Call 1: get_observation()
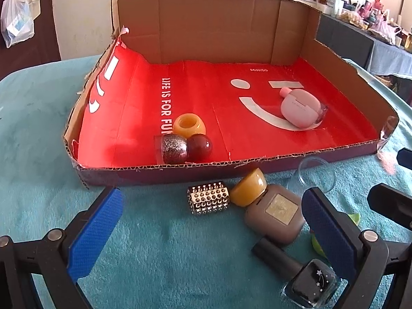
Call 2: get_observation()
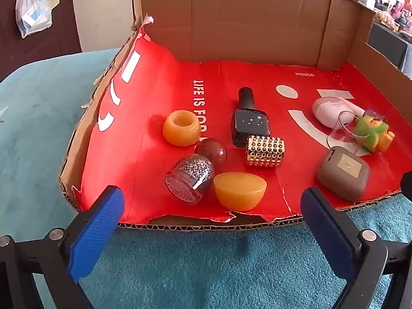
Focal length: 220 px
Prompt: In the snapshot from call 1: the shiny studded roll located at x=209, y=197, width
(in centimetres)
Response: about 3.3 centimeters

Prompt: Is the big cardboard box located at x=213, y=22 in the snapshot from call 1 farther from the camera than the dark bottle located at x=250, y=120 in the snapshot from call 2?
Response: yep

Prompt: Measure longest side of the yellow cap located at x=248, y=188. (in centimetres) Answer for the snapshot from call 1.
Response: about 3.4 centimeters

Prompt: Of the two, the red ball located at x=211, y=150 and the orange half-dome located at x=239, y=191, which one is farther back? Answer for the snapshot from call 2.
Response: the red ball

